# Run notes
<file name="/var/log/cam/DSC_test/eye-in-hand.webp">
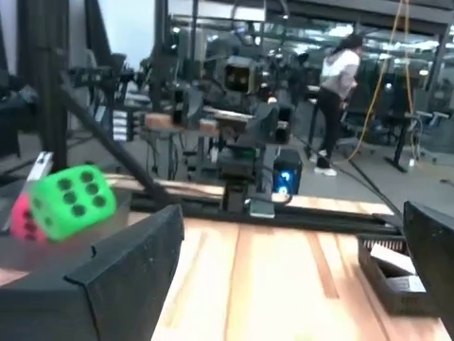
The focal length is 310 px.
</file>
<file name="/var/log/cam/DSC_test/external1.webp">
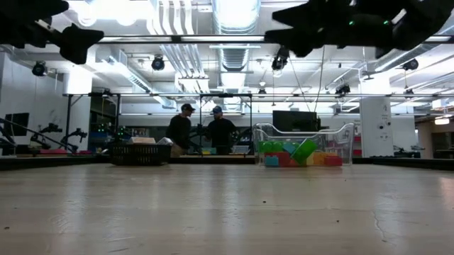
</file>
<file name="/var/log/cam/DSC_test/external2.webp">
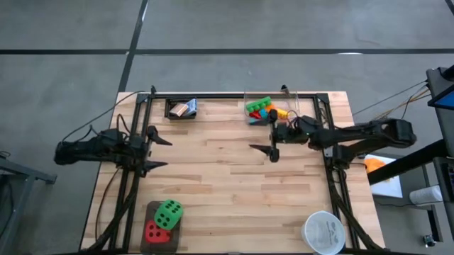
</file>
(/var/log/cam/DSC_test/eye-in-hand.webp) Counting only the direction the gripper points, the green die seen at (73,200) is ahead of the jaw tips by 26 centimetres.
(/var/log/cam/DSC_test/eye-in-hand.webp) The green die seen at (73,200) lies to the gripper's left.
